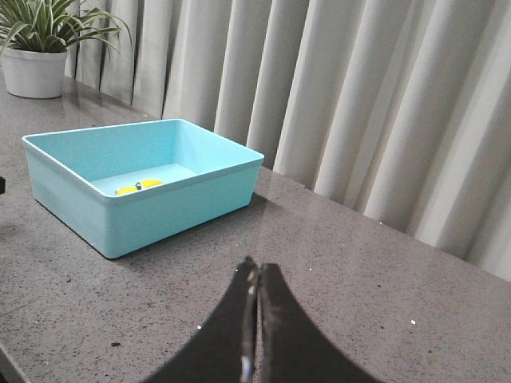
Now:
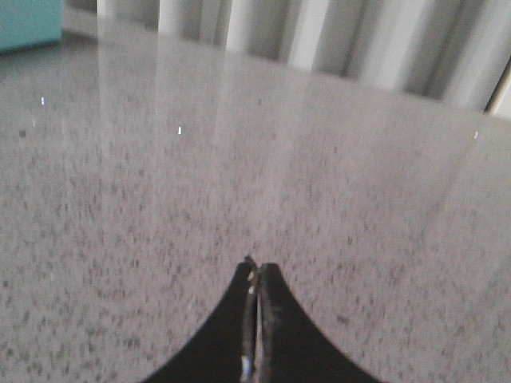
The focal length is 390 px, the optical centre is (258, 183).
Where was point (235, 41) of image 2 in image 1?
[373, 209]
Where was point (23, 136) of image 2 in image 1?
hidden
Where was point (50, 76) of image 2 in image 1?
[241, 244]
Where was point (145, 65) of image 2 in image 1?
[300, 233]
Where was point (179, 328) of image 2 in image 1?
out of view
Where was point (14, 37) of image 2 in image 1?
[224, 208]
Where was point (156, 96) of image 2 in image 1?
[304, 269]
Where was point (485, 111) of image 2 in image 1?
out of view
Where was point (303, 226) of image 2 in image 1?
out of view
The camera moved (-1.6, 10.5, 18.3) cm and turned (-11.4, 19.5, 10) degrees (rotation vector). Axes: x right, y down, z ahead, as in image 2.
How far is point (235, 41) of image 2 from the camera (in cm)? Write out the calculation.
In image 1: (373, 209)
Lens distortion: small
Corrected for the turn = (373, 209) rotated by (11.4, -19.5, -10) degrees = (234, 123)
Disparity in y = 123 - 41 = 82 px
Pixels from centre = 123 - 183 = -60 px
Depth = (focal length · move down - pixels from centre · move ahead) / disparity = (390 · 10.5 - (-60) · 18.3) / 82 = (4095 - (-1098)) / 82 = 5193 / 82 = 63.3 cm
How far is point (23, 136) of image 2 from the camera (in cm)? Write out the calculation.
In image 1: hidden, so can't triangulate
Estimated depth ≈ 28.7 cm
